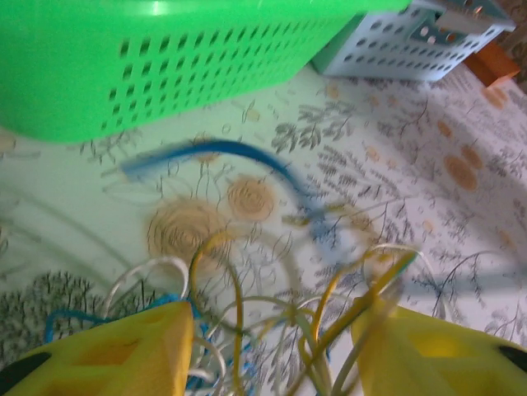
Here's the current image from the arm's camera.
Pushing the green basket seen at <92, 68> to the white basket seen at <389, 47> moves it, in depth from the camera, farther
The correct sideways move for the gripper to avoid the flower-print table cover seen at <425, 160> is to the left.
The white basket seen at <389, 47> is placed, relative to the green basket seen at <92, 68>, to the right in this shot.
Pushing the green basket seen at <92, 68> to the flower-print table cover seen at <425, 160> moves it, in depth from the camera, farther
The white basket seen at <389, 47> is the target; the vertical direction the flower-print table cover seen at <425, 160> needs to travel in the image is up.
